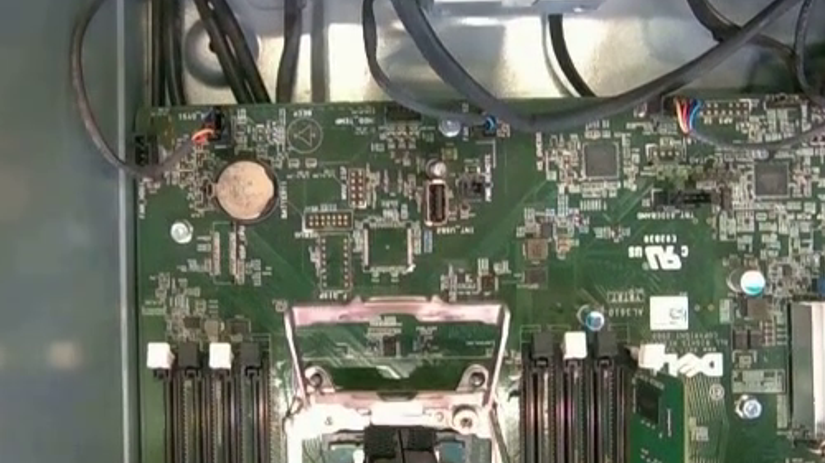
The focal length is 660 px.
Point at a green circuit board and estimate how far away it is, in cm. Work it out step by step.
Pixel: (386, 249)
Edges: (139, 321), (789, 329)
Span in pixels = sqrt((789 - 139)**2 + (329 - 321)**2) = 650 px
Actual span ~ 22.5 cm
Depth = focal length * actual span / span in pixels = 660 * 22.5 / 650 = 22.8 cm
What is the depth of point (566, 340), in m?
0.206
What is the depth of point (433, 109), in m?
0.222
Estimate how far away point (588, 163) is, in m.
0.225
